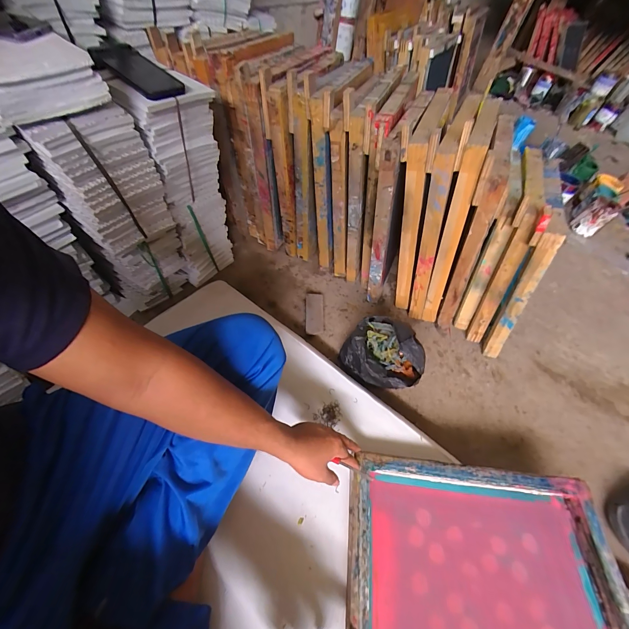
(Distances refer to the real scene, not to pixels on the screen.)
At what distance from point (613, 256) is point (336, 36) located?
1423 millimetres

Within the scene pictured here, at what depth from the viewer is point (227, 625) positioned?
1.449ft

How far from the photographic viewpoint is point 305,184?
2.612ft

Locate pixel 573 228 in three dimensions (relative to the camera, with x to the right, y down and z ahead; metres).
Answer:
(1.048, -0.348, 1.209)

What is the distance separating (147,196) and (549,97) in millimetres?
2479

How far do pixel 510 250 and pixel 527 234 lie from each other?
0.160 ft

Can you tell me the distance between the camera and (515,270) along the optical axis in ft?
2.21

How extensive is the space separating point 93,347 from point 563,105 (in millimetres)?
2628

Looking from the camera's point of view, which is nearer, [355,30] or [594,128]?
[355,30]

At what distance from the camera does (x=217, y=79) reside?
67.3 centimetres

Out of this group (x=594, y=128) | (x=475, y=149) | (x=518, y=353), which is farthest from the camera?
(x=594, y=128)

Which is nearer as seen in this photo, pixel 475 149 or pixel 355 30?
pixel 475 149

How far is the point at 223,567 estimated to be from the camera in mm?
486

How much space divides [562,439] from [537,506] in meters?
0.26

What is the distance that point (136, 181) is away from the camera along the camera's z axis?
1.943 feet

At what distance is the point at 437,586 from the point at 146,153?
0.95m

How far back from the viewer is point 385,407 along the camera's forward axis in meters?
0.68

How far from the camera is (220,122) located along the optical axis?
2.504 ft

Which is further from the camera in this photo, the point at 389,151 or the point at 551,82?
the point at 551,82

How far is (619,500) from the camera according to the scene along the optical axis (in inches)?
25.52

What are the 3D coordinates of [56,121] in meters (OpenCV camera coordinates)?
(-0.396, -0.296, 0.459)

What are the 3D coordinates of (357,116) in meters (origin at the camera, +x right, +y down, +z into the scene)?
(0.088, -0.407, 0.615)

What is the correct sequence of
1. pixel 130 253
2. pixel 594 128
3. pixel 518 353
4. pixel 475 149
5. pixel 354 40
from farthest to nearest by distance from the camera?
pixel 594 128 → pixel 354 40 → pixel 518 353 → pixel 130 253 → pixel 475 149
